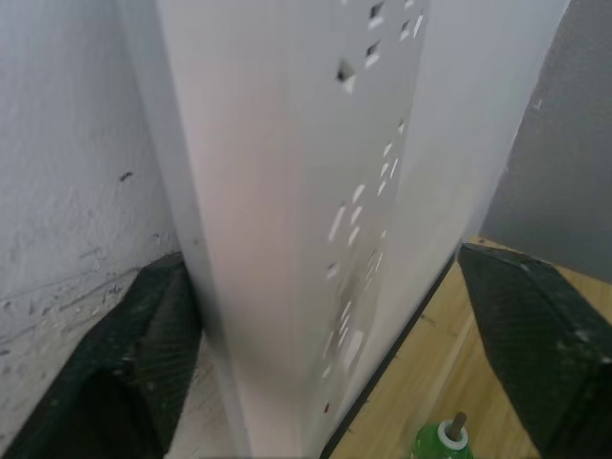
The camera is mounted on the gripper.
### What's farther from the viewpoint: point (258, 119) or point (476, 283)?
That's point (476, 283).

### What's farther from the viewpoint: point (161, 311) or point (432, 419)?
That's point (432, 419).

### What's farther from the viewpoint: point (462, 394) or point (528, 320)?
That's point (462, 394).

### Next, the distance between point (528, 320) and point (300, 328).
Roughly 45 mm in a straight line.

